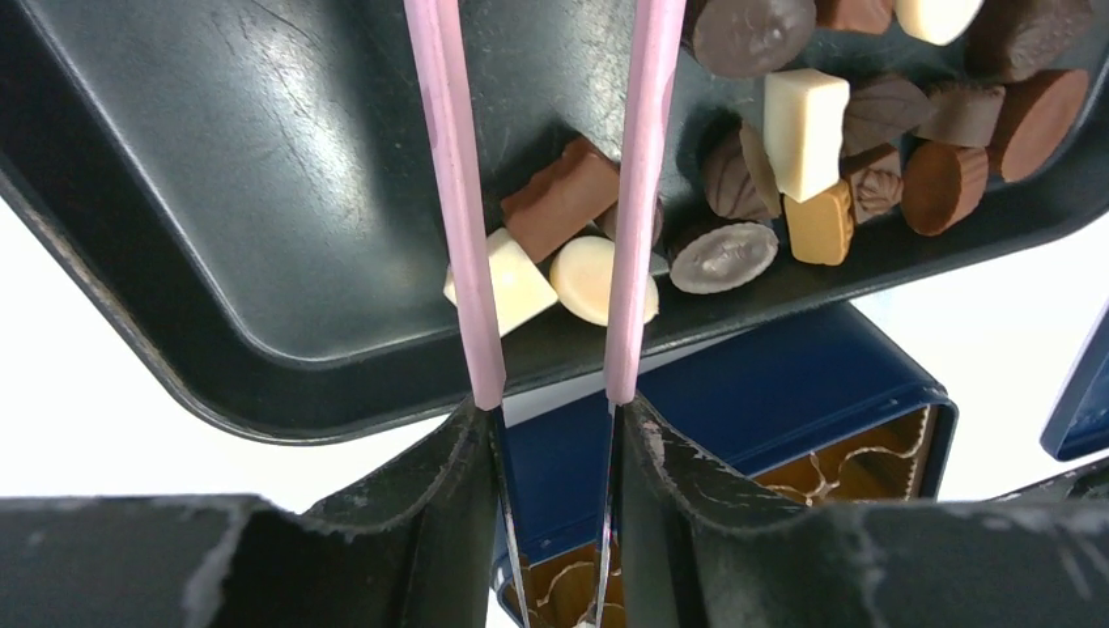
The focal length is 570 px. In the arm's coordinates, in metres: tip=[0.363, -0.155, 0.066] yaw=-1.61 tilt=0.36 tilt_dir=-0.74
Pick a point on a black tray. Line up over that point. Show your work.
Black tray: at (217, 182)
Spot straight below the gripper: (528, 309)
Gap right in the image ~ -0.080 m
Gap up in the image ~ 0.045 m
Image right, in the arm's axes = (cos(yaw), sin(yaw)) = (cos(-1.61), sin(-1.61)) = (-0.039, -0.999)
Image up, in the arm's axes = (-sin(yaw), cos(yaw)) = (0.999, -0.039)
Move = gap right * image right + gap up * image up = -0.080 * (-0.039, -0.999) + 0.045 * (0.999, -0.039) = (0.048, 0.078) m
Goal = tip + move = (0.363, -0.155) + (0.048, 0.078) = (0.411, -0.077) m
Distance to move = sqrt(0.048**2 + 0.078**2) = 0.092 m
Lined up before moving (within 0.02 m)? 0.092 >= 0.02, so no
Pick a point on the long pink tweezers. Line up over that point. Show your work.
Long pink tweezers: at (445, 136)
Spot straight below the gripper: (528, 309)
Gap right in the image ~ -0.022 m
Gap up in the image ~ 0.074 m
Image right, in the arm's axes = (cos(yaw), sin(yaw)) = (cos(-1.61), sin(-1.61)) = (-0.039, -0.999)
Image up, in the arm's axes = (-sin(yaw), cos(yaw)) = (0.999, -0.039)
Move = gap right * image right + gap up * image up = -0.022 * (-0.039, -0.999) + 0.074 * (0.999, -0.039) = (0.075, 0.019) m
Goal = tip + move = (0.363, -0.155) + (0.075, 0.019) = (0.438, -0.136) m
Distance to move = sqrt(0.075**2 + 0.019**2) = 0.077 m
Lined up before moving (within 0.02 m)? 0.077 >= 0.02, so no
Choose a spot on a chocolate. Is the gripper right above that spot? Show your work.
Chocolate: at (1045, 98)
Spot straight below the gripper: (528, 309)
Gap right in the image ~ 0.172 m
Gap up in the image ~ 0.055 m
Image right, in the arm's axes = (cos(yaw), sin(yaw)) = (cos(-1.61), sin(-1.61)) = (-0.039, -0.999)
Image up, in the arm's axes = (-sin(yaw), cos(yaw)) = (0.999, -0.039)
Move = gap right * image right + gap up * image up = 0.172 * (-0.039, -0.999) + 0.055 * (0.999, -0.039) = (0.048, -0.174) m
Goal = tip + move = (0.363, -0.155) + (0.048, -0.174) = (0.411, -0.329) m
Distance to move = sqrt(0.048**2 + (-0.174)**2) = 0.180 m
Lined up (within 0.02 m)? 0.180 >= 0.02, so no
